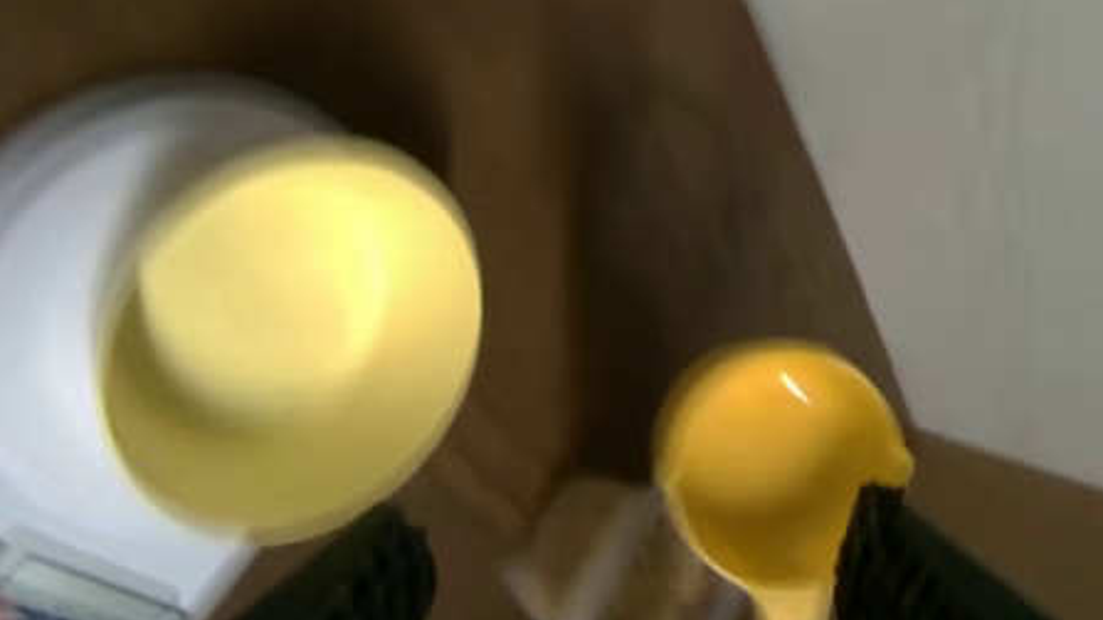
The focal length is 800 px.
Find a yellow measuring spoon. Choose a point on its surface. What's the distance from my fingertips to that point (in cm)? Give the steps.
Where the fingertips would meet: at (626, 544), depth ≈ 9.5 cm
Yellow measuring spoon: at (780, 435), depth ≈ 22.2 cm
Ahead = object depth - fingertip depth = 22.2 - 9.5 = 12.7 cm
Right of the fingertips ≈ 4.1 cm
Down from the fingertips ≈ 1.5 cm
Distance = √(ahead² + right² + down²) = √(12.7² + 4.1² + 1.5²) = 13.4 cm
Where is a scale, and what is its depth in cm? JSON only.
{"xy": [28, 584], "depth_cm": 25.2}
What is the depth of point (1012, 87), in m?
0.465
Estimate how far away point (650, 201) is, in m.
0.485
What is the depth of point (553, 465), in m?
0.471
